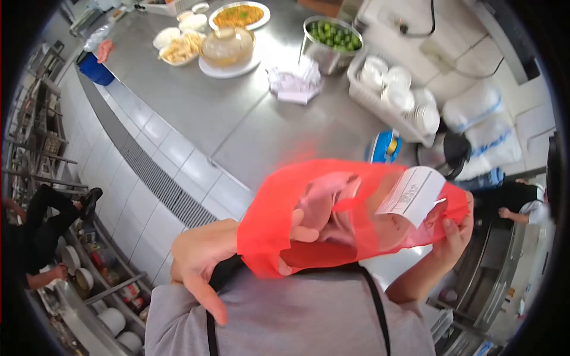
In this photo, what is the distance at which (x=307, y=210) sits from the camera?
0.314m

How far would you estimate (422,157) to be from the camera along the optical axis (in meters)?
0.433

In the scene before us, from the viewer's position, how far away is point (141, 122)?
46.21 inches

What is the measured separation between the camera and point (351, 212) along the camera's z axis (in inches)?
9.65

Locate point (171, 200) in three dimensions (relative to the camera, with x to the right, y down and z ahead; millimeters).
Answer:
(-804, 167, 1168)

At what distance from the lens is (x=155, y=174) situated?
1.166 m

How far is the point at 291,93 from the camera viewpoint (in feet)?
1.400

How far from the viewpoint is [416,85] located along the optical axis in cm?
40.8

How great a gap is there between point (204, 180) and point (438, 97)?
136.2cm

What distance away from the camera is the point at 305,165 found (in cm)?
30.5

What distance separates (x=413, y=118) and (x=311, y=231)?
1.435 feet

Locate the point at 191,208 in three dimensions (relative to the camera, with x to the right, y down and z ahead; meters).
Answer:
(-0.624, 0.218, 1.163)

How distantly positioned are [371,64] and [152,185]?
1506 mm

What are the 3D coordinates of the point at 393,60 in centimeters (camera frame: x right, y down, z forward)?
(34.5, -36.0, 40.0)

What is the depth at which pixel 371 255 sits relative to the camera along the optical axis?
0.205 meters
